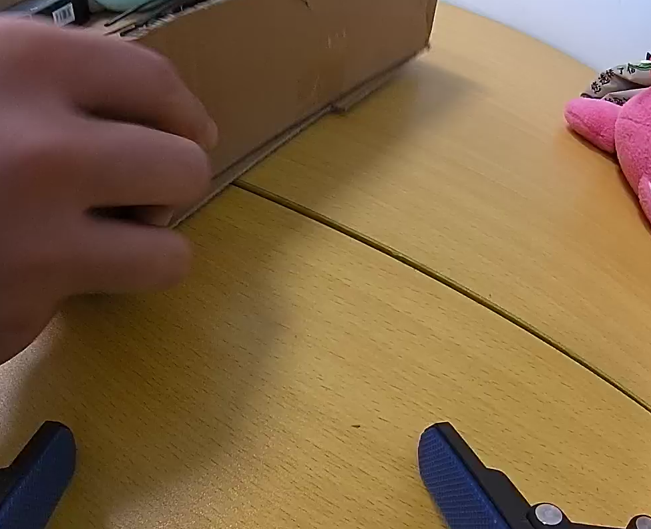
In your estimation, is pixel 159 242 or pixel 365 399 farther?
pixel 365 399

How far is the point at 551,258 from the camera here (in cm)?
18.3

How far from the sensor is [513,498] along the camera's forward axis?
0.073 meters

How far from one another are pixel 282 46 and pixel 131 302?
0.421 ft

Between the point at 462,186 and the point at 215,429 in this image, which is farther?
the point at 462,186

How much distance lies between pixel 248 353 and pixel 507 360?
0.095 metres

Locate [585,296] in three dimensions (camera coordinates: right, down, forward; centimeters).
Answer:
(12.8, 1.1, 17.0)

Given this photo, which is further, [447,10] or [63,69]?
[447,10]

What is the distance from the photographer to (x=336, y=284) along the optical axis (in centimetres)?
15.1

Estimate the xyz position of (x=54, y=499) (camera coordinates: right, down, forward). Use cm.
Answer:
(-6.6, 5.9, 7.3)

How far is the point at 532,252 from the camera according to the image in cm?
18.3

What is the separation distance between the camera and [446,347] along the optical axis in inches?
5.47

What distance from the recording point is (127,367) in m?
0.116

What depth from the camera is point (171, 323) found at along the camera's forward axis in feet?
0.426

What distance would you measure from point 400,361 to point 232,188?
0.348 ft

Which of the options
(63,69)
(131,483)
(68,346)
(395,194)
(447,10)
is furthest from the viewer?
(447,10)

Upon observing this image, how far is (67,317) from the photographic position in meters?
0.124

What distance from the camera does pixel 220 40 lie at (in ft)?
0.436

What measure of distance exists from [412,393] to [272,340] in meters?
0.049

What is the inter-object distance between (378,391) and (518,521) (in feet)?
0.212

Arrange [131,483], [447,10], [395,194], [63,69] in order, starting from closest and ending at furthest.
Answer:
[63,69], [131,483], [395,194], [447,10]

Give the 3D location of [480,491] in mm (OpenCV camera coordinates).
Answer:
(37, 48, 77)
